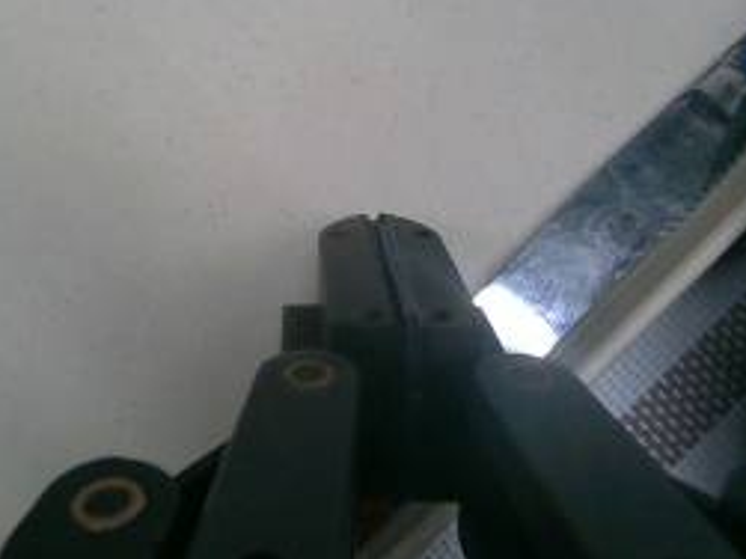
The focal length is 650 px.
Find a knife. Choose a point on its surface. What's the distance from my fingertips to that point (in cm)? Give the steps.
Where the fingertips would meet: pixel (365, 269), depth ≈ 11.2 cm
Knife: pixel (649, 185), depth ≈ 11.2 cm
Forward = object depth - fingertip depth = 11.2 - 11.2 = 0.0 cm
Right of the fingertips ≈ 4.9 cm
Down from the fingertips ≈ -1.4 cm
Straight-line distance = √(forward² + right² + down²) = √(0.0² + 4.9² + (-1.4)²) = 5.1 cm
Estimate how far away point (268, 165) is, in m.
0.12
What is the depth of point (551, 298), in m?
0.11
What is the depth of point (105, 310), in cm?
11.9
